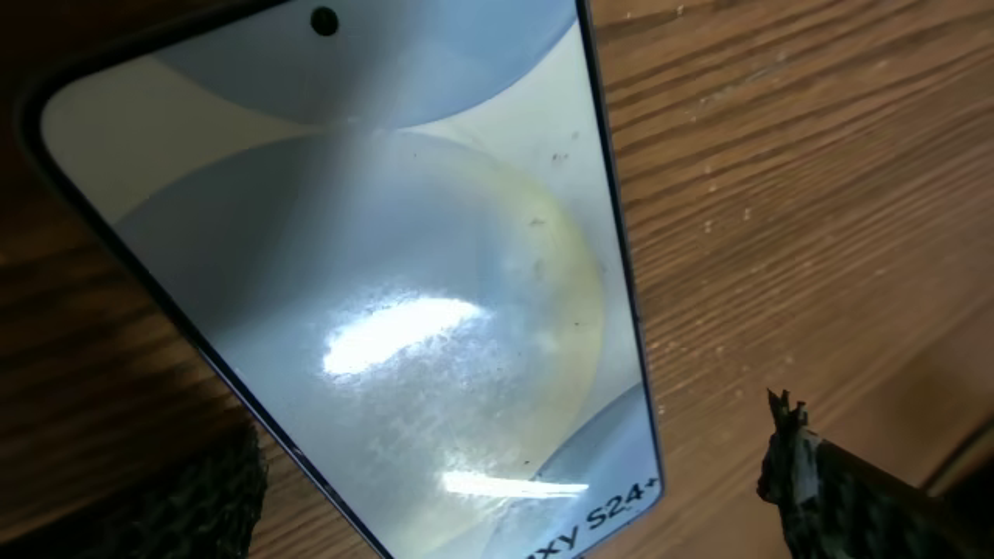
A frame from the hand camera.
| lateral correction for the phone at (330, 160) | 2 cm to the left |
